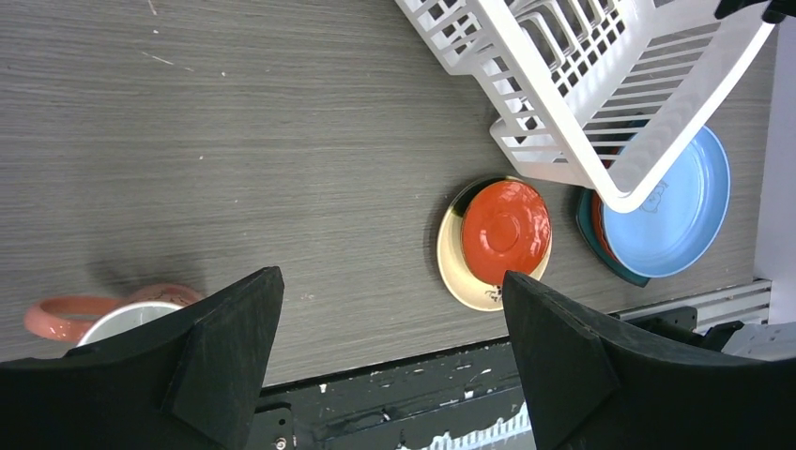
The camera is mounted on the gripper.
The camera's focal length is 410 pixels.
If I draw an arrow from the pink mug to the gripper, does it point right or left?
Right.
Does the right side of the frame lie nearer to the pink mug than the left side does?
No.
